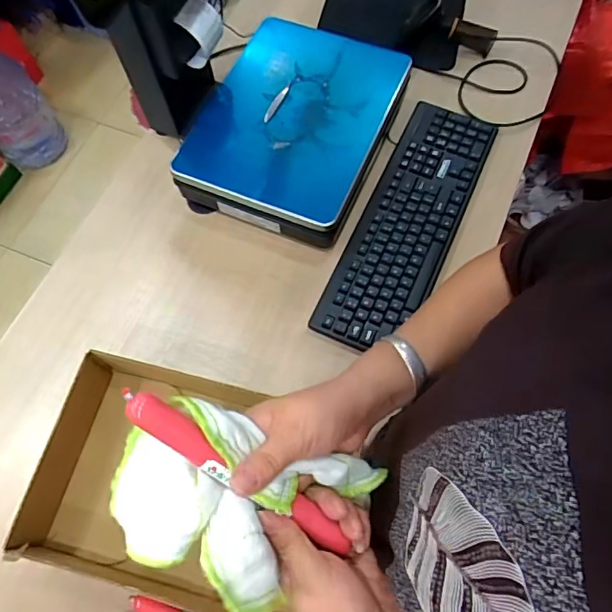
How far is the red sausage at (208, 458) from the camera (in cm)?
34.6
